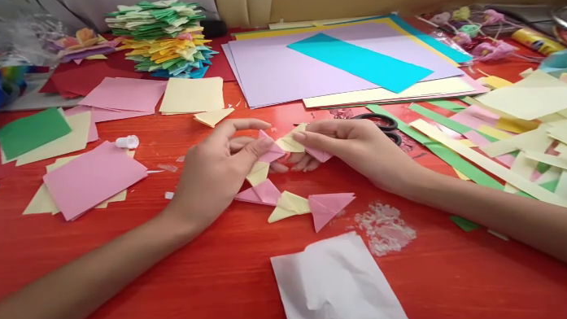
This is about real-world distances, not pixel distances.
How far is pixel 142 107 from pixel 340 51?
0.317 meters

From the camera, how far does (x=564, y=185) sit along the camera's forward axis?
0.263 metres

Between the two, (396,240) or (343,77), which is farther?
(343,77)

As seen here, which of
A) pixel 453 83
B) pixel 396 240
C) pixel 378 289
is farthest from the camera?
pixel 453 83

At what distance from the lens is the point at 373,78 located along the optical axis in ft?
1.140

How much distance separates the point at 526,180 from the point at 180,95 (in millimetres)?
387

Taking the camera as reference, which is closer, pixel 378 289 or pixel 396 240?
pixel 378 289

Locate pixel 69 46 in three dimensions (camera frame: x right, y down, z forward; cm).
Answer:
(-33.9, -23.3, 33.9)

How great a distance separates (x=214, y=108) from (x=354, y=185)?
19.7cm

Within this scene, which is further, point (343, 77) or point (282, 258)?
point (343, 77)

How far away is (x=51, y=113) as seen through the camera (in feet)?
0.972

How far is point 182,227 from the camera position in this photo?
191mm

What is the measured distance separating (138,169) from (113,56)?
280 millimetres

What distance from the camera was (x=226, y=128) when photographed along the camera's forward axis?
212 mm

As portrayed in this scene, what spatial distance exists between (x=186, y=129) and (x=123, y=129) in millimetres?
76

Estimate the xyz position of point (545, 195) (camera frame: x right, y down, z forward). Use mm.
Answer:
(226, 37, 260)

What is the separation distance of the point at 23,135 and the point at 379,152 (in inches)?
15.55

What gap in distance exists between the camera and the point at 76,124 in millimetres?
287

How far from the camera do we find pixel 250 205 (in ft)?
0.795

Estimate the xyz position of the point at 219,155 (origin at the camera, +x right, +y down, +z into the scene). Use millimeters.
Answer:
(-51, -5, 200)

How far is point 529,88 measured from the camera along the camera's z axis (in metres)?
0.315

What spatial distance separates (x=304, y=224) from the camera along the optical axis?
0.236 meters

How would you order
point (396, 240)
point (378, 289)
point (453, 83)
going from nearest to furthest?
point (378, 289)
point (396, 240)
point (453, 83)
